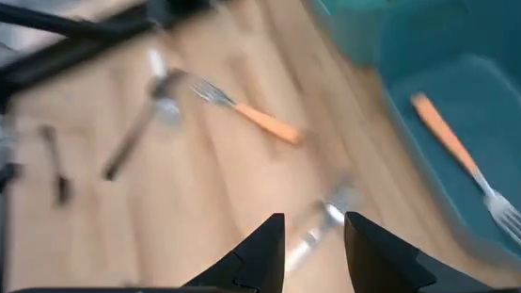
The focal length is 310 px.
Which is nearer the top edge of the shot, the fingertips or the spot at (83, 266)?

The fingertips

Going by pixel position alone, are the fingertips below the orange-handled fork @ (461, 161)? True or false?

True

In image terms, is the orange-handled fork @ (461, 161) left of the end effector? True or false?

False

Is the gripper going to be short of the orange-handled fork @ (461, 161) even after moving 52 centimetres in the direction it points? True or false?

False

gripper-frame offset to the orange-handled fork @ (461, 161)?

18.4 centimetres to the right / 5.5 centimetres down / 22.9 centimetres forward

